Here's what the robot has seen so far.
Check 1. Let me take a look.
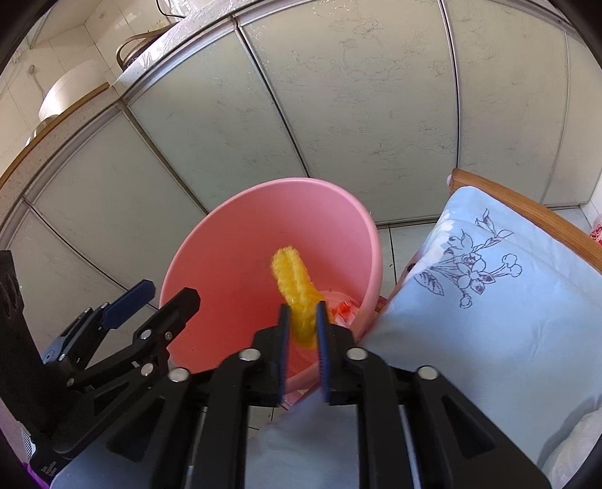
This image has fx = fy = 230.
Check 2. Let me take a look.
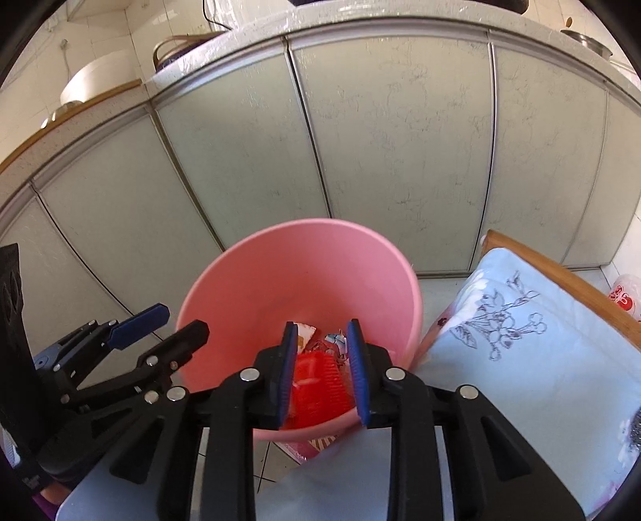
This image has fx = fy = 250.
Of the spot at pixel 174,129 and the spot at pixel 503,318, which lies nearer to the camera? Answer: spot at pixel 503,318
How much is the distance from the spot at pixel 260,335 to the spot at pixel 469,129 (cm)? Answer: 54.3
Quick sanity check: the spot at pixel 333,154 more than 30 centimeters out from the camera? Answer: yes
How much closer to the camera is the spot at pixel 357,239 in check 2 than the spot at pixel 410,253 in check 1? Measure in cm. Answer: 39.2
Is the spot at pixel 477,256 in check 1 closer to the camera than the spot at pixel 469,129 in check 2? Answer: yes
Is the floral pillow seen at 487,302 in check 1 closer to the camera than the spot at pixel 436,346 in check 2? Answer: yes
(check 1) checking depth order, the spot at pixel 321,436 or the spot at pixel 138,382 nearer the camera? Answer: spot at pixel 138,382
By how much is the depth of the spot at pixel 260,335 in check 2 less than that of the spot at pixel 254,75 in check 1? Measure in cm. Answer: 6.2
